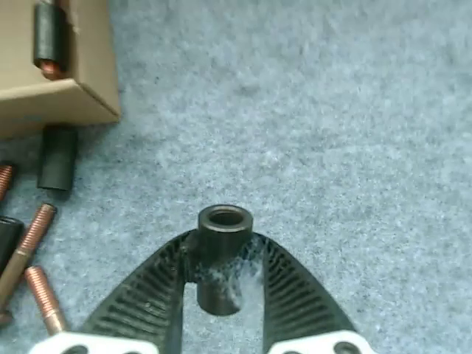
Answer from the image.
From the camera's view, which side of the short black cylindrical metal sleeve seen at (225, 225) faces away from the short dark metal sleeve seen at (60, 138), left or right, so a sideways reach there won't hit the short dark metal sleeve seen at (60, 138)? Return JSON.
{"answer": "right"}

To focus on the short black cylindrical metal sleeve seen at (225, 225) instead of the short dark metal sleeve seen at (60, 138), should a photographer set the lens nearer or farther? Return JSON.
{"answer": "nearer"}

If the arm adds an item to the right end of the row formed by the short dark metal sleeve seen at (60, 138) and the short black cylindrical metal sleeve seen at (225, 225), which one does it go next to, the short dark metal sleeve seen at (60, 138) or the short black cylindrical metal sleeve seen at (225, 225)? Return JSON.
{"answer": "the short black cylindrical metal sleeve"}

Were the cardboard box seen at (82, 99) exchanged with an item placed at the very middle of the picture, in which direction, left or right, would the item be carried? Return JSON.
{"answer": "left"}

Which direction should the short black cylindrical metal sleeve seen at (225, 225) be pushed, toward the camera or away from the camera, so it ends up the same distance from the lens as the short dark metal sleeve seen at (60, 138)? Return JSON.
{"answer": "away from the camera"}

